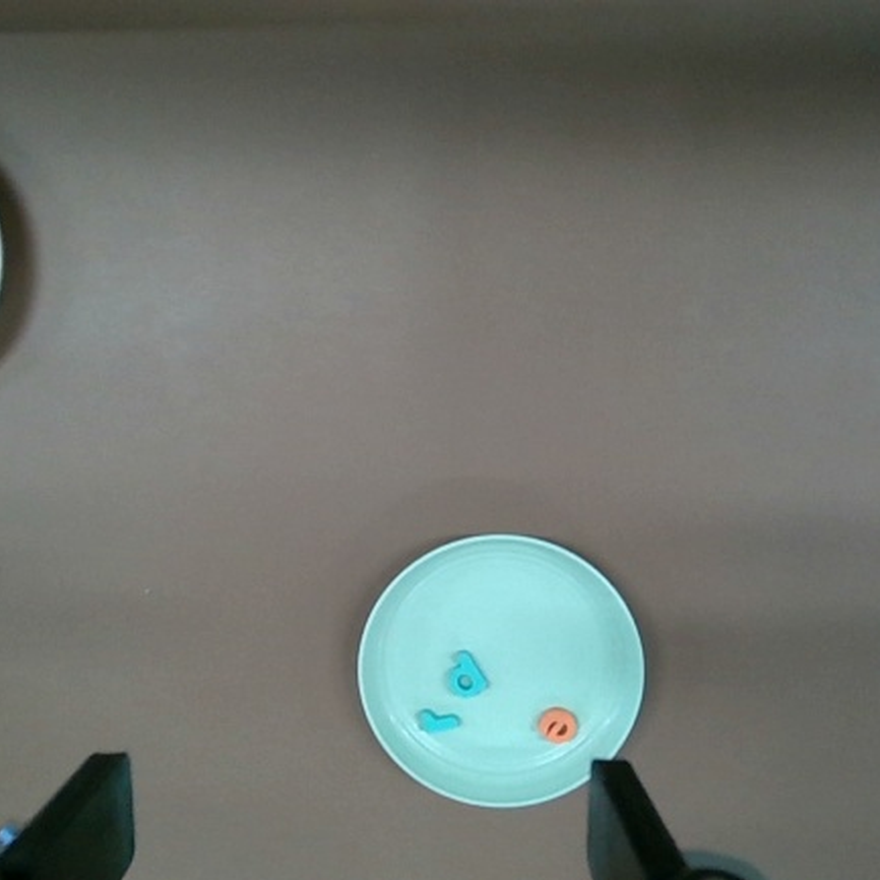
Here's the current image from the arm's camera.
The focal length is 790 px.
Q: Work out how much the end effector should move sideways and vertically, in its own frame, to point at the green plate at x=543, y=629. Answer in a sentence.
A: The sideways and vertical offset from the gripper's axis to the green plate at x=543, y=629 is 103 millimeters right and 84 millimeters down.
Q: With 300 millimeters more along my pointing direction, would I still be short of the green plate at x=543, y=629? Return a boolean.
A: true
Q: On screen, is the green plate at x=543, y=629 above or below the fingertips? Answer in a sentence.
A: The green plate at x=543, y=629 appears above the fingertips in the image.
